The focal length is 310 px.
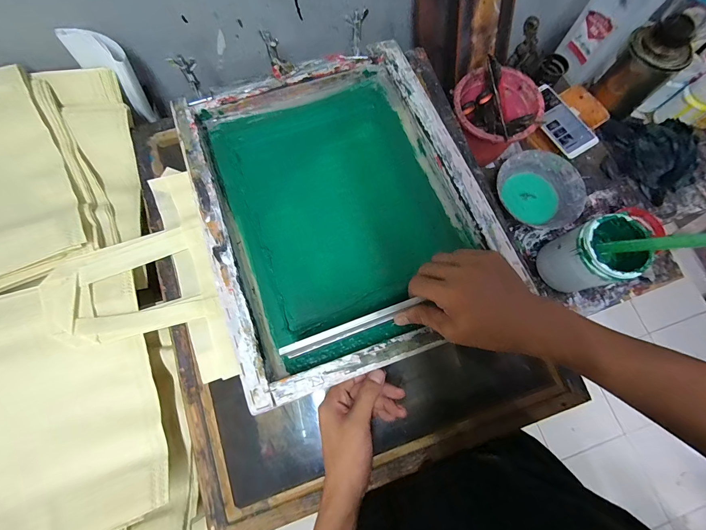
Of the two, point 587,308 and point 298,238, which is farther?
point 587,308

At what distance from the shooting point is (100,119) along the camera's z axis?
0.481 m

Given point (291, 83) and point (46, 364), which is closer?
point (46, 364)

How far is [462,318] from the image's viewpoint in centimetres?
27.9

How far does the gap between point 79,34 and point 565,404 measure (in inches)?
32.76

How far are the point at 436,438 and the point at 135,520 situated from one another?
1.152ft

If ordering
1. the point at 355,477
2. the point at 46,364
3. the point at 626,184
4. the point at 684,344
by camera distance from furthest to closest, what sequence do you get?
the point at 684,344, the point at 626,184, the point at 46,364, the point at 355,477

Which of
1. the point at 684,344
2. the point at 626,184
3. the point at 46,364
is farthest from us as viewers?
the point at 684,344

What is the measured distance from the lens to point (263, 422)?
522mm

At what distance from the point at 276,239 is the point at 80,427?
327mm

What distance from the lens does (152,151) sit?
0.483 meters

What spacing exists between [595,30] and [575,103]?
126 millimetres

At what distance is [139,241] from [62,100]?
262mm

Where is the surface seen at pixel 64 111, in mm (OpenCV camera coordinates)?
(-438, -233, 474)

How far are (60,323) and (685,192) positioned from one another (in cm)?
107.0

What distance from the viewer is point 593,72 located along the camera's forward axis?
0.648 meters

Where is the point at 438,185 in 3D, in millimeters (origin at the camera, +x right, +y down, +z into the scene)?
(125, -116, 458)

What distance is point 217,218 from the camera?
1.301 ft

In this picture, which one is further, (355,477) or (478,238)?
(478,238)

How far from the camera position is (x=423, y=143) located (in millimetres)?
463

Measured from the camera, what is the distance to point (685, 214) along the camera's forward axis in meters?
0.632

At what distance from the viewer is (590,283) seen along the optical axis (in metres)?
0.494

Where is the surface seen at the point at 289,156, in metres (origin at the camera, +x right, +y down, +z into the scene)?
(-0.093, -0.159, 0.458)
